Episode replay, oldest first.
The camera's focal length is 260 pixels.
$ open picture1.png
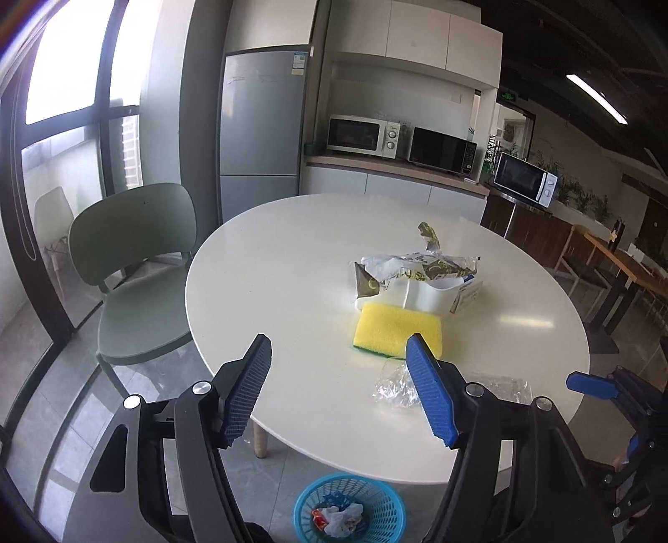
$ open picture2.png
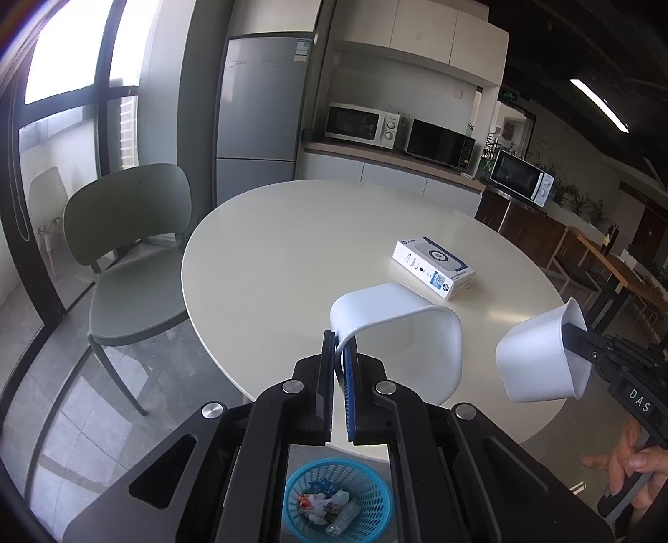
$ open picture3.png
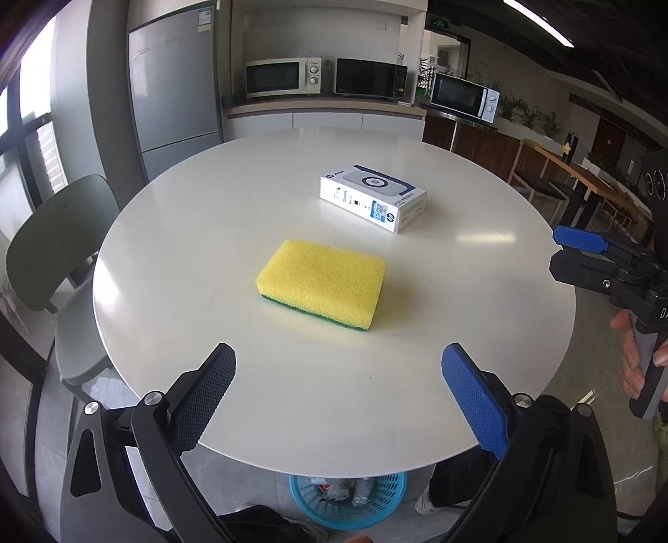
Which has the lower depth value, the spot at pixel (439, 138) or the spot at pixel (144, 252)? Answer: The spot at pixel (144, 252) is nearer.
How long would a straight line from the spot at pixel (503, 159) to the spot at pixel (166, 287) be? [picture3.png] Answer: Roughly 2898 mm in a straight line.
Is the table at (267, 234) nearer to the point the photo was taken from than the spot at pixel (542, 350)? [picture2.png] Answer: no
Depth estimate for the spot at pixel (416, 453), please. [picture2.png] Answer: Approximately 50 mm.
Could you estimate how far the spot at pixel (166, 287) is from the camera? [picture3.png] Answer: 208 mm.
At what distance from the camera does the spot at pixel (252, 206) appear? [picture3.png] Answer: 314 mm from the camera.
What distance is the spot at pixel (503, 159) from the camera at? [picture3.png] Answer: 2050 mm, roughly.
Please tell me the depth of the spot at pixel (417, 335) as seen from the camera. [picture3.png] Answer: I'd estimate 187 mm.
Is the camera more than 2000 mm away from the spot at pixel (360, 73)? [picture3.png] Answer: no
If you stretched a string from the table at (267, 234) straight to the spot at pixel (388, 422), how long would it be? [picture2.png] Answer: Around 390 mm.
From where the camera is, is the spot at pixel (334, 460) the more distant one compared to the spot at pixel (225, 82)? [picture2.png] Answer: no
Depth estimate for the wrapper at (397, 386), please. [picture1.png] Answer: 221 mm from the camera.
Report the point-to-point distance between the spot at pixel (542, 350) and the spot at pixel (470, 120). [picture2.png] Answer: About 2159 mm apart.
